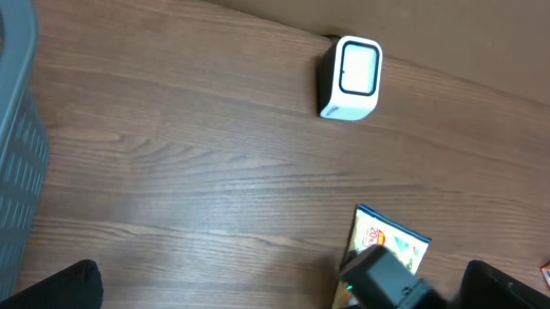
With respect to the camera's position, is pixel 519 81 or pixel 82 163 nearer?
pixel 82 163

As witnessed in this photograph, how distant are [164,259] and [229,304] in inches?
4.43

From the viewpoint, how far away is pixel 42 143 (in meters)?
0.388

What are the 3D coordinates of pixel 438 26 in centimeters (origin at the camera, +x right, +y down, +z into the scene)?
(29.1, -22.7, 60.7)

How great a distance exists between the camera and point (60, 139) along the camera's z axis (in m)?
0.455

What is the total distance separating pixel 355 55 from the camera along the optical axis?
55.6 centimetres

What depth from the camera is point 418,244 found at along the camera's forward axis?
2.049 ft

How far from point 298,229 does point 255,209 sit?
0.254ft

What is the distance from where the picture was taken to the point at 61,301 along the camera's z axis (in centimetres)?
7.7

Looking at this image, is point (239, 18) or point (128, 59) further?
point (239, 18)

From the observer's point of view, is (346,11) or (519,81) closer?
(346,11)

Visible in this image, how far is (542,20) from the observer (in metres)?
0.573

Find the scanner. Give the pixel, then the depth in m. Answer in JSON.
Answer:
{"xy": [351, 77], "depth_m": 0.559}

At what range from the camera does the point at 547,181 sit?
31.38 inches

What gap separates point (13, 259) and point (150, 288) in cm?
16.5

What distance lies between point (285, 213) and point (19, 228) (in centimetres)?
34.3

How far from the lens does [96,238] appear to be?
0.444 meters

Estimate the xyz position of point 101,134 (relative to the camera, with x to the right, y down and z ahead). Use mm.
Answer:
(-241, -28, 475)
